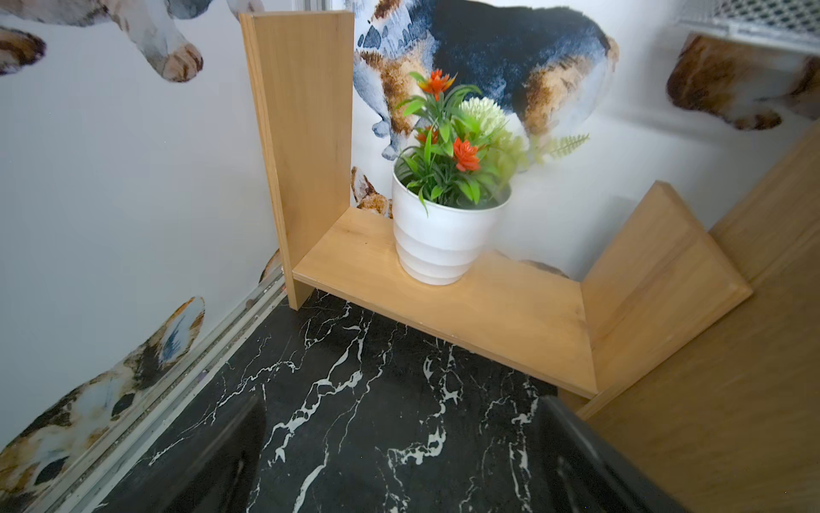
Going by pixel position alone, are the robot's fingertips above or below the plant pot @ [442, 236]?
below
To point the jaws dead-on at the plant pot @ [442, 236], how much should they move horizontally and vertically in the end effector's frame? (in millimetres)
right 41, down 28
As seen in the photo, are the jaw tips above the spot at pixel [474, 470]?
yes
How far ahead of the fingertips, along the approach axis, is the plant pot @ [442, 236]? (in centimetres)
19.5
